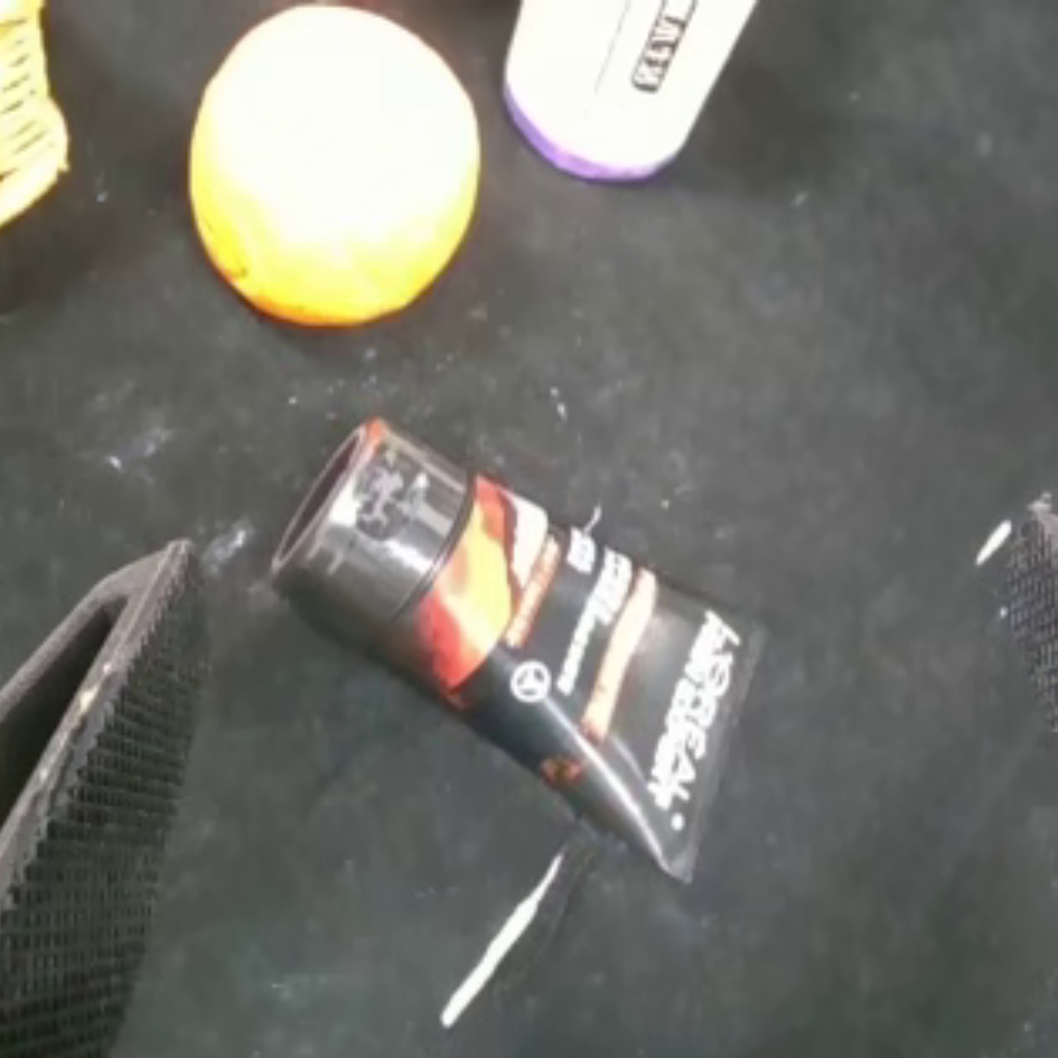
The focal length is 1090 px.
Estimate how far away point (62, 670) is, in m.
0.096
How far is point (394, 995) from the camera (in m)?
0.248
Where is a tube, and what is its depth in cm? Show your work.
Position in the image: (589, 659)
Opposite edges: (473, 722), (594, 541)
Size in pixels = sqrt((594 - 473)**2 + (722 - 541)**2) = 218 px
True size ~ 5.4 cm
Depth = focal length * true size / size in pixels = 1090 * 5.4 / 218 = 27.0 cm
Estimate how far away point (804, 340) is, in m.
0.355
